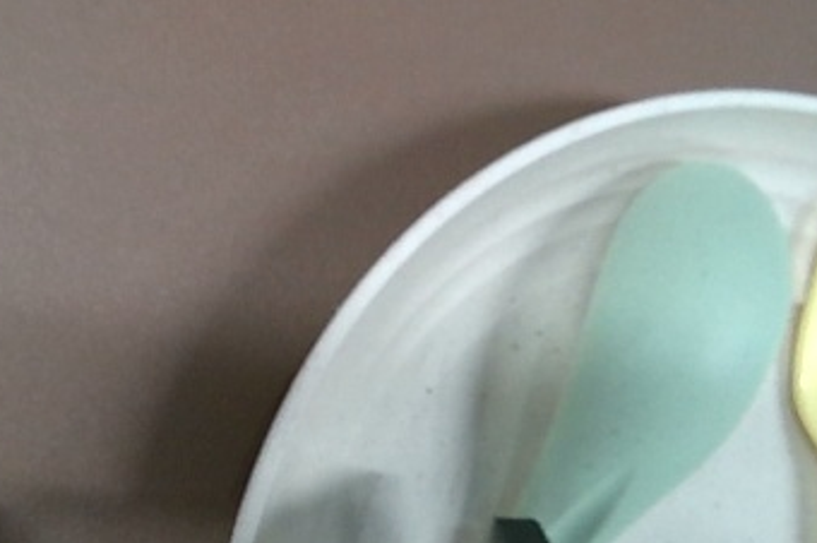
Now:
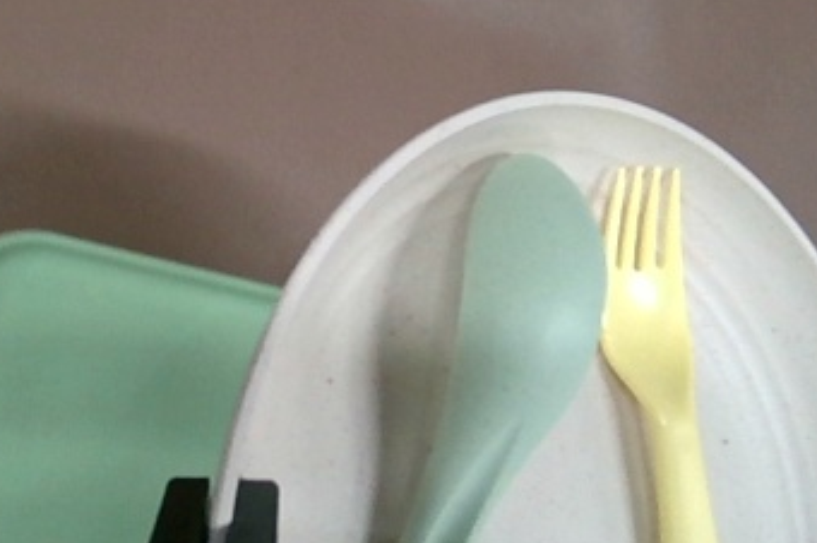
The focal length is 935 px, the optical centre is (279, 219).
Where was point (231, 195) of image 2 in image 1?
out of view
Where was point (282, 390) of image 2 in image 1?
moved
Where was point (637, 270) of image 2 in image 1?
moved
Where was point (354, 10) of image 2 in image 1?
out of view
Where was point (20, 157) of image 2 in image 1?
out of view
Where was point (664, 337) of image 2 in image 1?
moved
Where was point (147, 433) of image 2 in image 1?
out of view
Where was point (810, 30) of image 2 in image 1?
out of view
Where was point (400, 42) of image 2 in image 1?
out of view
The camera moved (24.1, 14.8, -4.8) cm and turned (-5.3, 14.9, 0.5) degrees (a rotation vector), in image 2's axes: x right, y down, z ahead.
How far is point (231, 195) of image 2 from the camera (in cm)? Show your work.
Same point in image 1: out of view, so can't triangulate
Depth ≈ 33.9 cm
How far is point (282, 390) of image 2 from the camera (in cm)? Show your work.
Same point in image 1: it moved, so can't triangulate
Depth ≈ 18.8 cm
